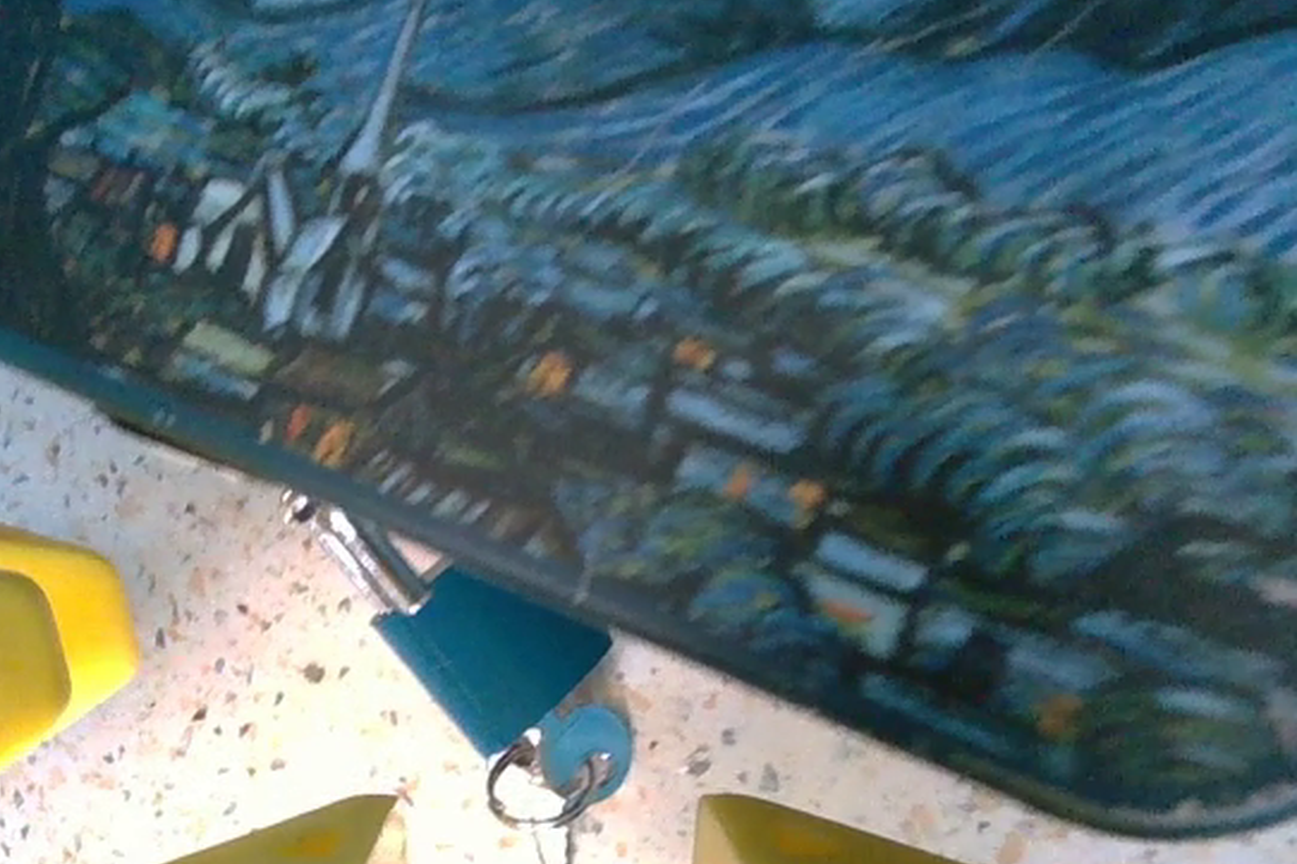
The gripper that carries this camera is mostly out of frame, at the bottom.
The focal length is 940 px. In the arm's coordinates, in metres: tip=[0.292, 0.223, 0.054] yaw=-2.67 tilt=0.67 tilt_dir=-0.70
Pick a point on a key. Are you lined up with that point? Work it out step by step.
Key: at (575, 752)
Going straight down, the gripper lands at: (638, 777)
Offset right in the picture ≈ -0.009 m
Offset up in the picture ≈ 0.004 m
Picture right, in the arm's axes = (cos(yaw), sin(yaw)) = (cos(-2.67), sin(-2.67)) = (-0.891, -0.454)
Picture up, in the arm's axes = (-sin(yaw), cos(yaw)) = (0.454, -0.891)
Move = offset right × picture right + offset up × picture up = -0.009 × (-0.891, -0.454) + 0.004 × (0.454, -0.891) = (0.010, 0.001) m
Target = tip + move = (0.292, 0.223) + (0.010, 0.001) = (0.302, 0.224) m
Length of the move = √(0.010² + 0.001²) = 0.010 m
Lined up (within 0.02 m)? 0.010 < 0.02, so yes
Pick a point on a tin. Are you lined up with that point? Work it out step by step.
Tin: at (723, 271)
Going straight down, the gripper lands at: (638, 777)
Offset right in the picture ≈ 0.023 m
Offset up in the picture ≈ 0.045 m
Picture right, in the arm's axes = (cos(yaw), sin(yaw)) = (cos(-2.67), sin(-2.67)) = (-0.891, -0.454)
Picture up, in the arm's axes = (-sin(yaw), cos(yaw)) = (0.454, -0.891)
Move = offset right × picture right + offset up × picture up = 0.023 × (-0.891, -0.454) + 0.045 × (0.454, -0.891) = (0.000, -0.051) m
Target = tip + move = (0.292, 0.223) + (0.000, -0.051) = (0.292, 0.172) m
Length of the move = √(0.000² + (-0.051)²) = 0.051 m
Lined up (within 0.02 m)? 0.051 ≥ 0.02, so no
